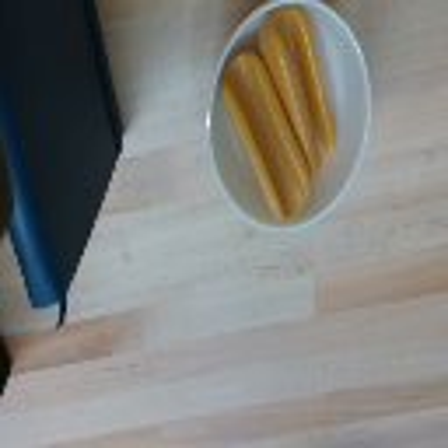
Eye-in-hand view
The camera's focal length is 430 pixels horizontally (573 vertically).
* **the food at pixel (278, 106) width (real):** 7.0 centimetres
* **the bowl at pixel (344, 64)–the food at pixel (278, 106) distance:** 5.5 centimetres
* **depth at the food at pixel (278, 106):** 29.7 centimetres
